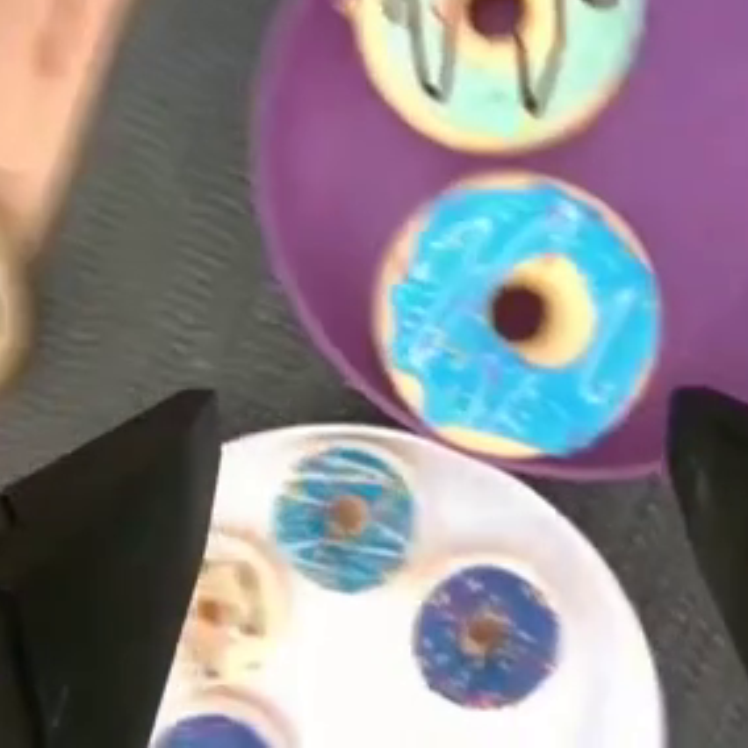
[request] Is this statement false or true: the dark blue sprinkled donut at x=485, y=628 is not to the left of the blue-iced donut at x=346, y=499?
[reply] True
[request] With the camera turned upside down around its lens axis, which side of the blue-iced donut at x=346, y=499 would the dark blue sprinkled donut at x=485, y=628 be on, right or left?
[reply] Left
